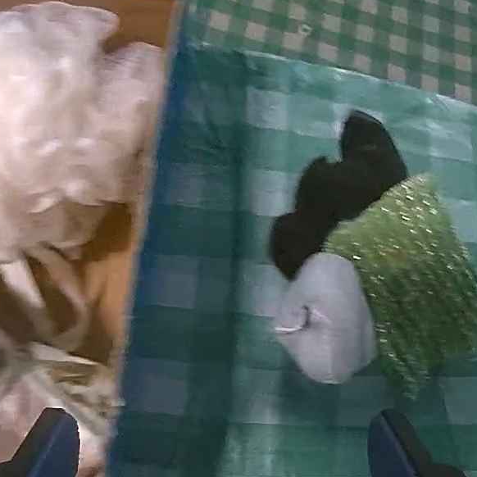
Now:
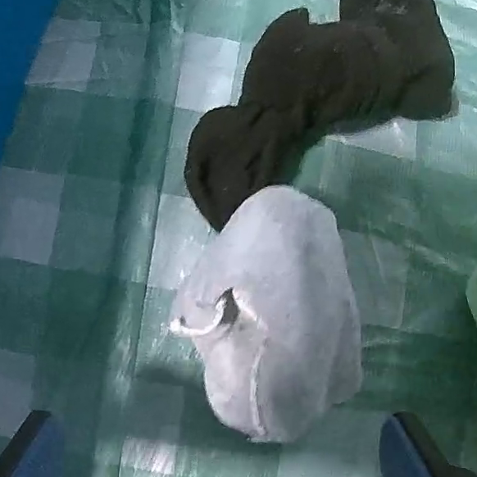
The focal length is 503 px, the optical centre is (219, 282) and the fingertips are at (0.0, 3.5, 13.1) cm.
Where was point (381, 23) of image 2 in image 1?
[364, 157]
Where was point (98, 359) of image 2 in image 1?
[227, 360]
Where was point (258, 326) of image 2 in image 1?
[326, 319]
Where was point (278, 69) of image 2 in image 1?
[315, 192]
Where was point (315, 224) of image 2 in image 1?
[346, 268]
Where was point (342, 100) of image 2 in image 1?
[350, 205]
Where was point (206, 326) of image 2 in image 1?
[295, 326]
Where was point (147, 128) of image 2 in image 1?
[241, 227]
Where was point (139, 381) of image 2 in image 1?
[253, 369]
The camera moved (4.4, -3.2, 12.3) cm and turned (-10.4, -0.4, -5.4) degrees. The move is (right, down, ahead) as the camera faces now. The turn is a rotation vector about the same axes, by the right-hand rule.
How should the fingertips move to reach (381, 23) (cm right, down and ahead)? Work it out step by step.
Match in image 1: (364, 157)
Lens distortion: too large to triangulate
Depth ≈ 13.6 cm
Right of the camera ≈ 5.0 cm
Down from the camera ≈ -8.1 cm
From the fingertips = (right, down, depth) - fingertips = (5.0, -8.1, 13.6) - (0.0, 3.5, 13.1) = (5.0, -11.6, 0.5) cm
Would closing now pinch that exact spot? no
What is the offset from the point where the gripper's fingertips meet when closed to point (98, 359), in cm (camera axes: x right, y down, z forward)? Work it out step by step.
Match in image 1: (227, 360)
Lens distortion: small
Without the rotation = (227, 360) rotated by (10.4, 0.4, 5.4) degrees = (227, 269)
Disparity in x = 227 - 98 = 129 px
Pixels from centre = 227 - 219 = 8 px
Depth = (focal length * move right - pixels from centre * move ahead) / disparity = (503 * 4.4 - 8 * 12.3) / 129 = (2213.2 - 98.4) / 129 = 2114.8 / 129 = 16.4 cm
Right of the camera ≈ -4.1 cm
Down from the camera ≈ 2.6 cm
From the fingertips = (right, down, depth) - fingertips = (-4.1, 2.6, 16.4) - (0.0, 3.5, 13.1) = (-4.1, -0.9, 3.3) cm
Would closing now pinch that exact spot? no
